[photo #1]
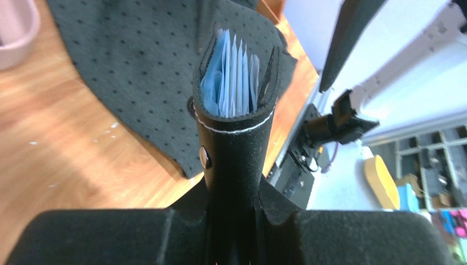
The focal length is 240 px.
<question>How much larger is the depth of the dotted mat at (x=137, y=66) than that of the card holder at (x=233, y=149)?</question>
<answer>Just about 21.2 cm.</answer>
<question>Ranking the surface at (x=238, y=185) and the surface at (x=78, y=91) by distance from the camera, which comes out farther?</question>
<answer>My answer is the surface at (x=78, y=91).</answer>
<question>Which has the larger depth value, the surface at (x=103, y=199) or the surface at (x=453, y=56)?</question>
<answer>Looks like the surface at (x=453, y=56).</answer>
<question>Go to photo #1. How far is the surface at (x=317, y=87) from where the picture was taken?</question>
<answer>The surface at (x=317, y=87) sits about 69.2 cm away.</answer>
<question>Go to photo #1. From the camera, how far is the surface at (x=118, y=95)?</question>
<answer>Approximately 26.6 cm.</answer>
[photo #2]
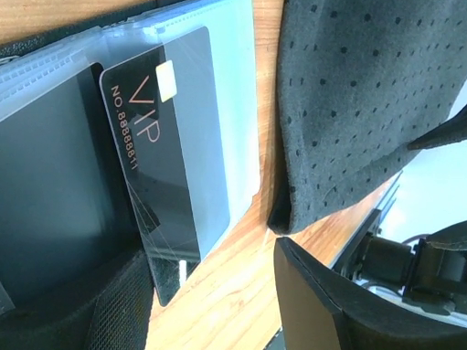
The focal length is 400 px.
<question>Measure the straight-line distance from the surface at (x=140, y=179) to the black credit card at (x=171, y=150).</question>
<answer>Looks like 1.7 cm.</answer>
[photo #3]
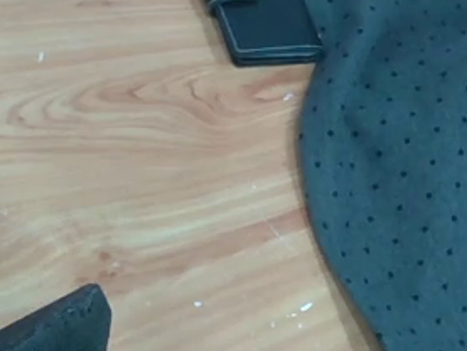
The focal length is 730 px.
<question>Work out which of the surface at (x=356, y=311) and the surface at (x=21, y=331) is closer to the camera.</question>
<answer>That's the surface at (x=21, y=331).</answer>
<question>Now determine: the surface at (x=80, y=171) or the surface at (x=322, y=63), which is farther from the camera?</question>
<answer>That's the surface at (x=322, y=63).</answer>
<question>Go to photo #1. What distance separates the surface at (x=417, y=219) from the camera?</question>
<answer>Roughly 3.4 cm from the viewpoint.</answer>
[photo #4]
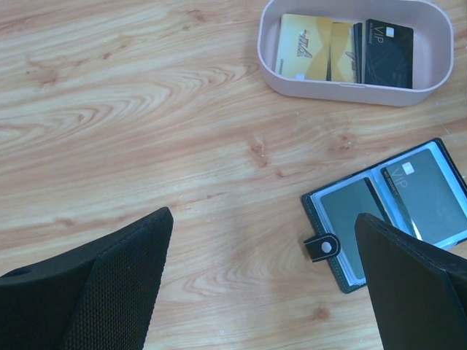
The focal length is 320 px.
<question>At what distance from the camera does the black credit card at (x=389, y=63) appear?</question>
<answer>The black credit card at (x=389, y=63) sits about 31.6 cm away.</answer>
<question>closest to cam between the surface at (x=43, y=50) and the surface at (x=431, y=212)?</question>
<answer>The surface at (x=431, y=212) is nearer the lens.</answer>
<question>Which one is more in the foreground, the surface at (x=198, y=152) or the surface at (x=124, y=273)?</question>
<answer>the surface at (x=124, y=273)</answer>
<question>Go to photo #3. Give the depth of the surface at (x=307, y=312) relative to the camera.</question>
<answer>44.6 cm.</answer>
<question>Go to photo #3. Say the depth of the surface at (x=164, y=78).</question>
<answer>48.1 cm from the camera.</answer>
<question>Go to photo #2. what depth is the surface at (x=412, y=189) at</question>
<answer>It's 81.3 cm away.</answer>
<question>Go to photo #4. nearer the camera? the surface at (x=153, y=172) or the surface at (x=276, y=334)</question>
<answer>the surface at (x=276, y=334)</answer>
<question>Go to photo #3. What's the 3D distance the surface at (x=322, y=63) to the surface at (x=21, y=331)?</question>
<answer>Looks like 42.7 cm.</answer>
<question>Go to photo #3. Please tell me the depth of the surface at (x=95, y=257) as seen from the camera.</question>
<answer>41.1 cm from the camera.</answer>
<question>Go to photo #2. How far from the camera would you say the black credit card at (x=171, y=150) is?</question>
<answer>Looks like 13.0 cm.</answer>
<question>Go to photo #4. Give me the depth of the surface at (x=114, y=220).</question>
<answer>33.6 cm from the camera.</answer>
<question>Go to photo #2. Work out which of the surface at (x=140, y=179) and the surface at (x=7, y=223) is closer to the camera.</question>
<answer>The surface at (x=7, y=223) is closer.</answer>
